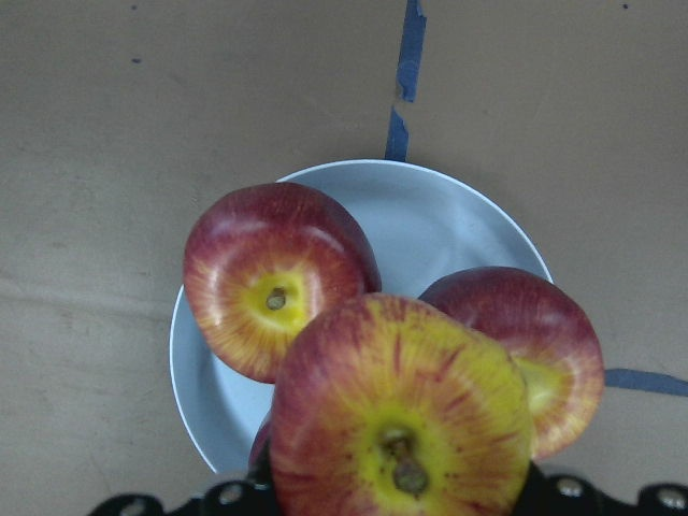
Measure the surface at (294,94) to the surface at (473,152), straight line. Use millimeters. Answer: Around 89 millimeters.
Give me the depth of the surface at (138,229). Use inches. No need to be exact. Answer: Estimated at 10 inches.
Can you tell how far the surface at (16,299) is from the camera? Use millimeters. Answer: About 252 millimeters.
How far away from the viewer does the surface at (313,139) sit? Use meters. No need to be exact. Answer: Estimated at 0.24 meters.
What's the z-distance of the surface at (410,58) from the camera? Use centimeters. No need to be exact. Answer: Depth: 23 centimeters.
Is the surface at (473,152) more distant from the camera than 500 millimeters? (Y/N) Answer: N.
